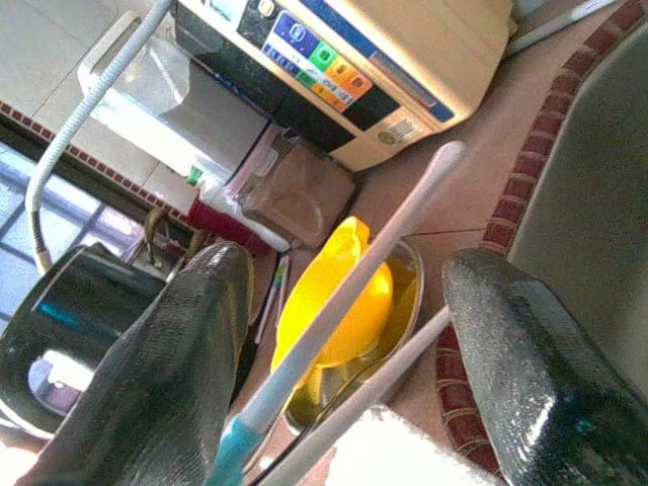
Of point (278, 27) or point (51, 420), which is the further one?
point (51, 420)

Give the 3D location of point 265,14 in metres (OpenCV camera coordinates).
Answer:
(-0.048, -0.194, 0.352)

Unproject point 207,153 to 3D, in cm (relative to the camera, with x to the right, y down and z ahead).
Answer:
(-14.2, -10.4, 50.4)

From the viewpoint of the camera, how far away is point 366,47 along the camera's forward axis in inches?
12.92

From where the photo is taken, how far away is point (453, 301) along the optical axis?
9.4 centimetres

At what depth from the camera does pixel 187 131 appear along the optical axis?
49.4 cm

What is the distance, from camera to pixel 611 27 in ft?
0.957

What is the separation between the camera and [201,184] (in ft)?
2.057

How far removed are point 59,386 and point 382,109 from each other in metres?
0.482

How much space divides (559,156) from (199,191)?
1.688 feet

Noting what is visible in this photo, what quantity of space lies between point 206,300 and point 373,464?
0.185 metres

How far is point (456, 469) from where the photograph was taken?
166 millimetres

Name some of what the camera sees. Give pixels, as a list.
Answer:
- thin white stick [349,288]

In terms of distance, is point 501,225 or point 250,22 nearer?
point 501,225

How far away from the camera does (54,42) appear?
0.874 m

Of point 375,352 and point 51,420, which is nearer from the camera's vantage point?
point 375,352

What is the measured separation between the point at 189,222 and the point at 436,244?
1.825 feet

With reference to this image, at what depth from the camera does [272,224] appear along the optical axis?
1.728ft
